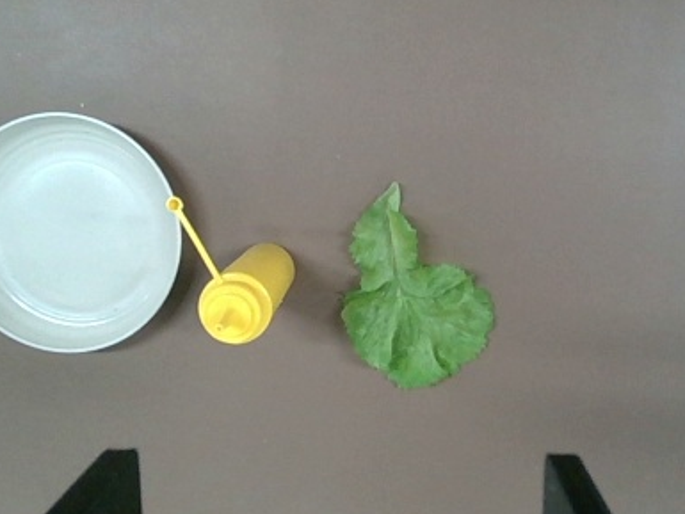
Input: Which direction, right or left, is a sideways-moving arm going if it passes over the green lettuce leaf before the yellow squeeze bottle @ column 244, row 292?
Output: left
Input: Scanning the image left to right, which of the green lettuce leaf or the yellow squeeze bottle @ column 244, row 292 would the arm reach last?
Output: the green lettuce leaf
